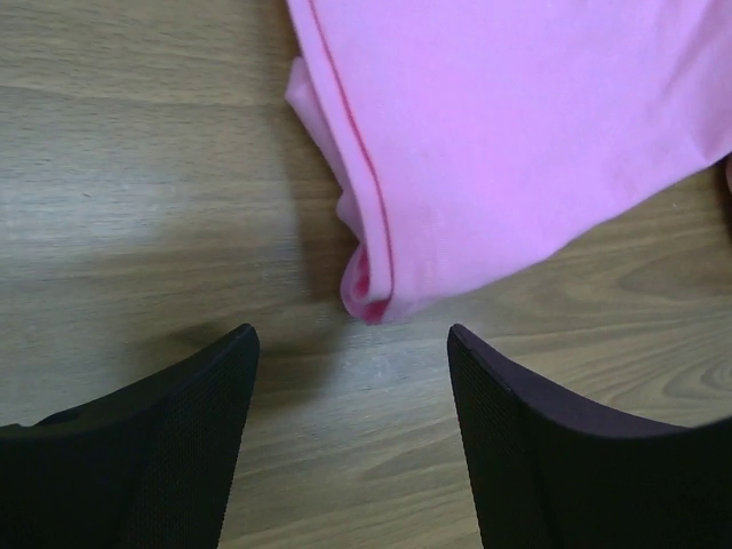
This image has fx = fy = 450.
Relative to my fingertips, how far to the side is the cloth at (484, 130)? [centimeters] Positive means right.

5.4

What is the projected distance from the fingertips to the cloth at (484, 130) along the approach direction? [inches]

3.3

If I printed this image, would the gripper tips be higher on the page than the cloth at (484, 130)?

no

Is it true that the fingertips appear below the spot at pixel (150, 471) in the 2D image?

no

